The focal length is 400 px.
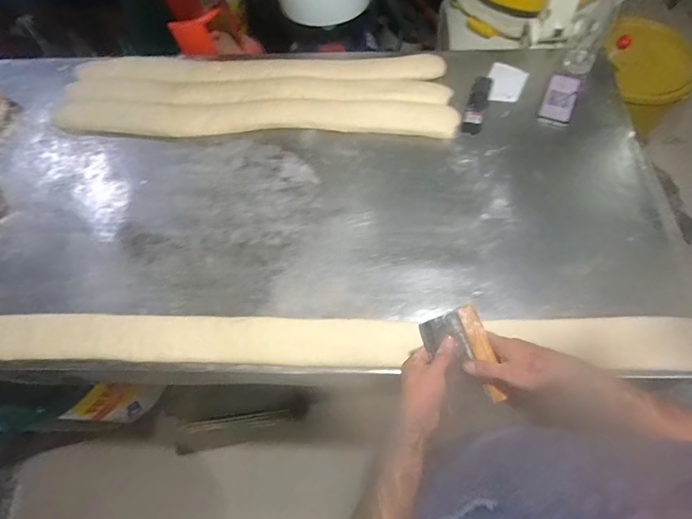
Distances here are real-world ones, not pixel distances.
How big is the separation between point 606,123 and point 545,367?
0.677m

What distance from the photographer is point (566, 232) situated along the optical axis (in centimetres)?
78.2

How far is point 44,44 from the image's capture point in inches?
88.91

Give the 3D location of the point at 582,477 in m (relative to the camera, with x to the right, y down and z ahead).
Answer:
(0.176, 0.162, 0.277)

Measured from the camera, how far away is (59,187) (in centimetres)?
100.4

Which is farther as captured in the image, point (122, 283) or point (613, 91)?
point (613, 91)

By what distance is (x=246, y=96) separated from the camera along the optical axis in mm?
1028

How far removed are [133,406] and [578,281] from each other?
1.398m

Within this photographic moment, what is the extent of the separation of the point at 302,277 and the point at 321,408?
71.5 centimetres

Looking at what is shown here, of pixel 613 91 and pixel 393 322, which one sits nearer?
pixel 393 322

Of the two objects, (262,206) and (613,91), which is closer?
(262,206)

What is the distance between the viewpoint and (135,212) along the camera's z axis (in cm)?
92.2

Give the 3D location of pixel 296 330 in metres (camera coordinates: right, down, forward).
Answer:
(-0.088, 0.133, 0.746)

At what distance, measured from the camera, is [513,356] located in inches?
21.48

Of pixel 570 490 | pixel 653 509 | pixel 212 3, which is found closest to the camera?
pixel 653 509

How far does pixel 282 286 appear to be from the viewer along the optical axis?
0.815 m

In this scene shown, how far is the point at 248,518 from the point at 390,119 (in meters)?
1.346

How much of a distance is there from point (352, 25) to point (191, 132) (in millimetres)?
646

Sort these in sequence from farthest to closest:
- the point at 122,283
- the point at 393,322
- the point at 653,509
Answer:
the point at 122,283, the point at 393,322, the point at 653,509

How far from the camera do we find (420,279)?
0.791 metres

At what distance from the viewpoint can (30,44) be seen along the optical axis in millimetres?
2246

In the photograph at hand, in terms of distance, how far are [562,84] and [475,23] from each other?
416mm

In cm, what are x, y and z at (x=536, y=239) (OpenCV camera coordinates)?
(39.4, -4.2, 78.2)
